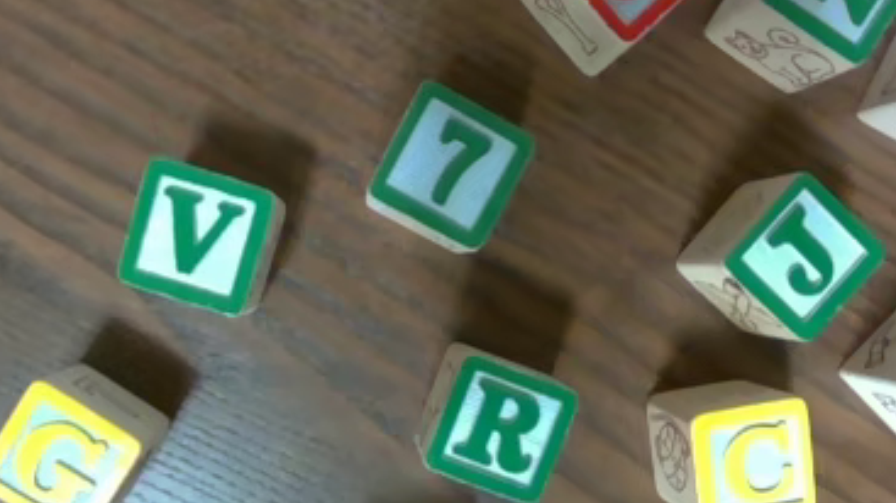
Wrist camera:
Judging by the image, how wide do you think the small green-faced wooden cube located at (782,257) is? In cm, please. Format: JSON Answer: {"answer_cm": 3.8}
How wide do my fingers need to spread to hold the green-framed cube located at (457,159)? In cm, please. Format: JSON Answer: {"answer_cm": 3.0}
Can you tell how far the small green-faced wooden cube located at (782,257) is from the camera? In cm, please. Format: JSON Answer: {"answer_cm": 18.7}
